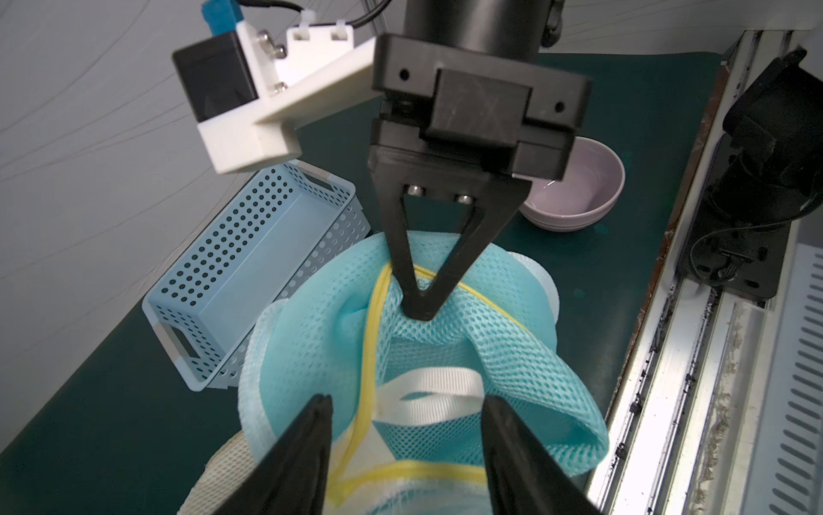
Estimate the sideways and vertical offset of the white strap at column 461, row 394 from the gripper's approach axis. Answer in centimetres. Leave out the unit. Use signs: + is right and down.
2.4, 2.4
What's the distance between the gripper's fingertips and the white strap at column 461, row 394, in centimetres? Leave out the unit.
4.2
